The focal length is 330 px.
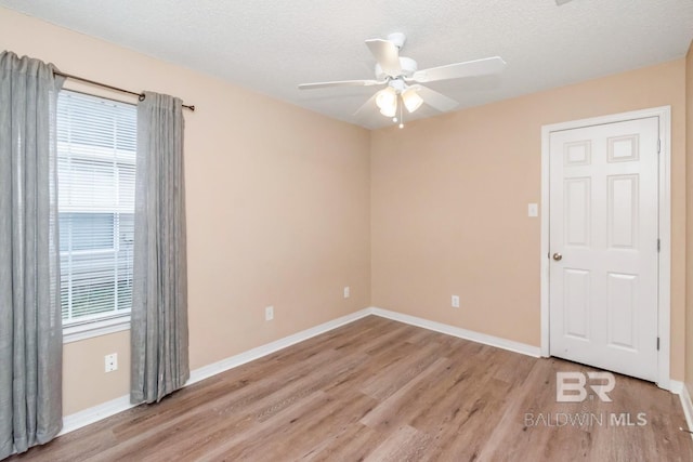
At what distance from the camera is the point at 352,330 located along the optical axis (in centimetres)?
379

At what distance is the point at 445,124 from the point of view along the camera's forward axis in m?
3.61

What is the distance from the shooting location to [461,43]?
2141 millimetres

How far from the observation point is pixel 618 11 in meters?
1.82

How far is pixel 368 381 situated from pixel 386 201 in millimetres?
2256

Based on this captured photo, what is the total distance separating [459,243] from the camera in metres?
3.56

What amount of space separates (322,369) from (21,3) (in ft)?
10.1

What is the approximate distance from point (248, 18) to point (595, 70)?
8.43ft

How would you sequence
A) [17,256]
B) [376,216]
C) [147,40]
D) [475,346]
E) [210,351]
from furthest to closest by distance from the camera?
[376,216] → [475,346] → [210,351] → [147,40] → [17,256]

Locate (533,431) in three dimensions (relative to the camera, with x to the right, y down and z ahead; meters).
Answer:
(1.15, 1.23, 2.03)

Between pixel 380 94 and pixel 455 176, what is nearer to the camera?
pixel 380 94

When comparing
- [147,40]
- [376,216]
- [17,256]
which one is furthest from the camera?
[376,216]

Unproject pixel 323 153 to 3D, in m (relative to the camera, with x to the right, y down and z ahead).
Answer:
(-0.26, -0.88, 3.72)

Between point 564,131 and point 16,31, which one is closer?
point 16,31

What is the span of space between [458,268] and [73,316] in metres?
3.30

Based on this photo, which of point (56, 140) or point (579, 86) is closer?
point (56, 140)

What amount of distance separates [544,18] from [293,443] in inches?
112

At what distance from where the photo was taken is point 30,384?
1828 millimetres

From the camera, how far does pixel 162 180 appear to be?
7.66ft

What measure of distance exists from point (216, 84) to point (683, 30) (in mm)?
3214

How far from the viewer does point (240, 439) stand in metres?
1.97

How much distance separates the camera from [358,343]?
3402 millimetres

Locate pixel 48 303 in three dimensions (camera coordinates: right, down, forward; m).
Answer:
(-1.70, 0.41, 1.88)
